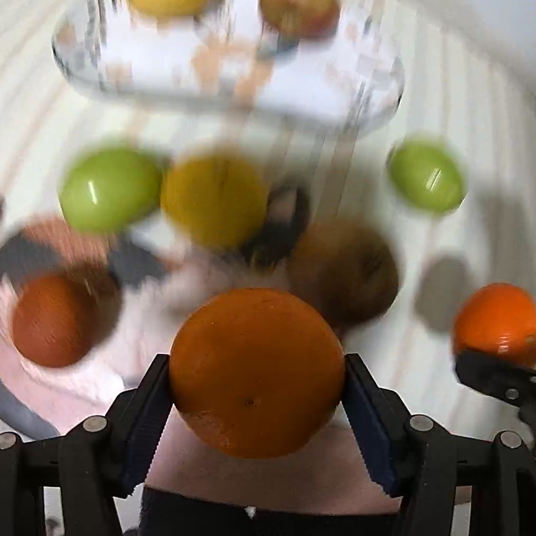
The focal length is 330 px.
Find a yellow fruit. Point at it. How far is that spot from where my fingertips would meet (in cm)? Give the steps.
Where the fingertips would meet: pixel (255, 358), depth ~ 13.1 cm
Yellow fruit: pixel (213, 196), depth ~ 15.7 cm
Ahead = object depth - fingertip depth = 15.7 - 13.1 = 2.6 cm
Right of the fingertips ~ -2.0 cm
Down from the fingertips ~ -7.3 cm
Straight-line distance = sqrt(ahead**2 + right**2 + down**2) = sqrt(2.6**2 + (-2.0)**2 + (-7.3)**2) = 8.0 cm
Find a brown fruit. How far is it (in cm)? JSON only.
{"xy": [57, 314], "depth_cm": 14.1}
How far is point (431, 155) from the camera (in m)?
0.200
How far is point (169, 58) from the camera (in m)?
0.201
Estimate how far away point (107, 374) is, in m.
0.183
